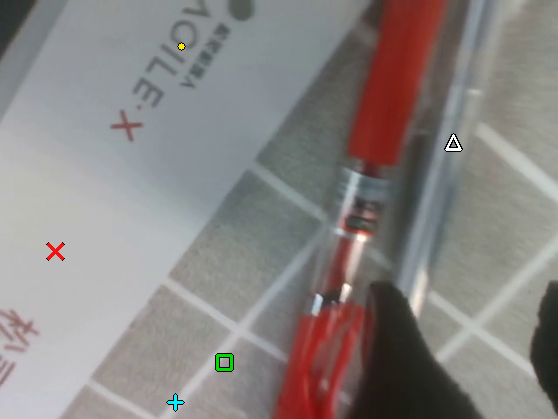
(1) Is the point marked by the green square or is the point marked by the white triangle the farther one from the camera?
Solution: point marked by the green square
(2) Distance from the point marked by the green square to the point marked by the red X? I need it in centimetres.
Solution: 5.4
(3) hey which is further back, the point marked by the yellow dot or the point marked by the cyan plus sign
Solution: point marked by the cyan plus sign
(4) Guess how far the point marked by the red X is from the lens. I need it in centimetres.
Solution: 13.6
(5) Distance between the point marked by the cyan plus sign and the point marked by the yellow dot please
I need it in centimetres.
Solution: 9.9
